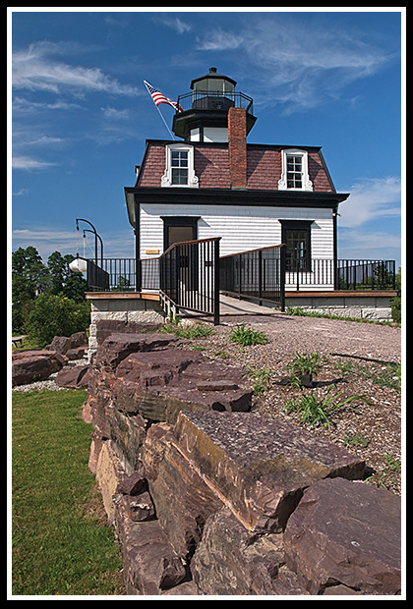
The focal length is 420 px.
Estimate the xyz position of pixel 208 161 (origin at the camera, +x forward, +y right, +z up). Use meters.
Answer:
(17.23, 0.10, 5.92)

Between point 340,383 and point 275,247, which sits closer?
point 340,383

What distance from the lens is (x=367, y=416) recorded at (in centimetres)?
321

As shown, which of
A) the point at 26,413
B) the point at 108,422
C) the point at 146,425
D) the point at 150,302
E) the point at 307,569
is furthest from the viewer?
the point at 150,302

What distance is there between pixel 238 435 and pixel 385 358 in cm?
290

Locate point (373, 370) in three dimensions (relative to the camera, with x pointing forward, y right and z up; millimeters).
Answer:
(4230, 1693, -674)

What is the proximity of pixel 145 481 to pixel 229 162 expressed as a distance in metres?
15.7

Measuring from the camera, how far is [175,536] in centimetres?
279

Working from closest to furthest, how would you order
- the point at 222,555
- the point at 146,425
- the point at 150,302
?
the point at 222,555 < the point at 146,425 < the point at 150,302

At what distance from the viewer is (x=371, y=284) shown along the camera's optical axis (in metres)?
16.1

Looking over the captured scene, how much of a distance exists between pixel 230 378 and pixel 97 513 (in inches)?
98.3

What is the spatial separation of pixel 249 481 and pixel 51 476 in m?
4.95

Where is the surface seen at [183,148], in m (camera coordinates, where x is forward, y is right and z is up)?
(16.83, -0.93, 6.30)

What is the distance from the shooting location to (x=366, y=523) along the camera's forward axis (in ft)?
5.90

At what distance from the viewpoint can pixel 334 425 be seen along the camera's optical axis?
10.3ft

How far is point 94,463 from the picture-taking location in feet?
20.6

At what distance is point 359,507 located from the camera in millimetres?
1914

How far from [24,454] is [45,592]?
13.0 feet

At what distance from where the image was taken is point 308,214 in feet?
56.2

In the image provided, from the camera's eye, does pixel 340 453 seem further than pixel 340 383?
No

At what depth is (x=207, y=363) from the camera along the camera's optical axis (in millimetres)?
4668

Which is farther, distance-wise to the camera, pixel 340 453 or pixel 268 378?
pixel 268 378

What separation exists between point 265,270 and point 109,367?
762cm
